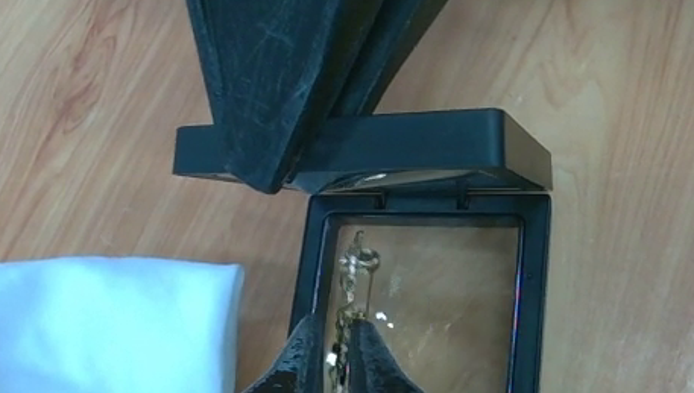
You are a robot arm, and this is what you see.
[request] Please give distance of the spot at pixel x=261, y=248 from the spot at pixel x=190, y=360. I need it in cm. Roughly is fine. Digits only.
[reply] 6
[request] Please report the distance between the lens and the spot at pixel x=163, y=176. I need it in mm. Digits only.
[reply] 242
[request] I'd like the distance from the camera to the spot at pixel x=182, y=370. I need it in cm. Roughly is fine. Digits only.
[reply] 15
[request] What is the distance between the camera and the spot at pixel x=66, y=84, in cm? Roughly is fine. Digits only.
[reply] 28
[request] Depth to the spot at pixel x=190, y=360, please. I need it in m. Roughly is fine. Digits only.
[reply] 0.15
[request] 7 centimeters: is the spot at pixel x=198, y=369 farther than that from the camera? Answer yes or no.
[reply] Yes
